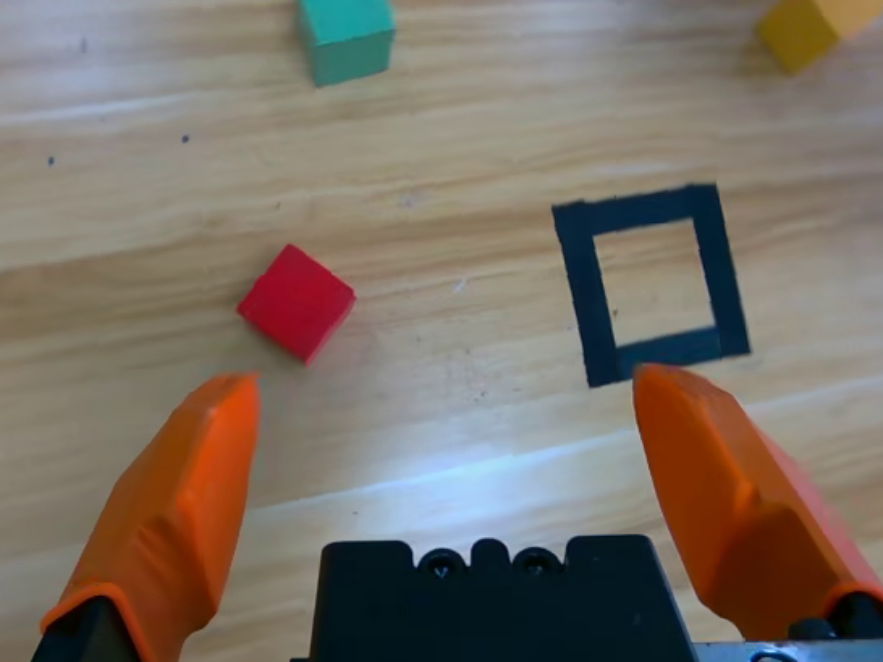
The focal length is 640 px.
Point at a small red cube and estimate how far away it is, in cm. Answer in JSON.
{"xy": [299, 303], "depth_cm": 29.1}
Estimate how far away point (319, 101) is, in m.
0.341
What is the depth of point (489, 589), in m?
0.073
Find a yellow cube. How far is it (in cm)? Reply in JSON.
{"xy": [841, 0], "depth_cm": 34.2}
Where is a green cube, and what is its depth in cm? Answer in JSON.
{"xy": [346, 16], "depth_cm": 30.5}
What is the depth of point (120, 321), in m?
0.318
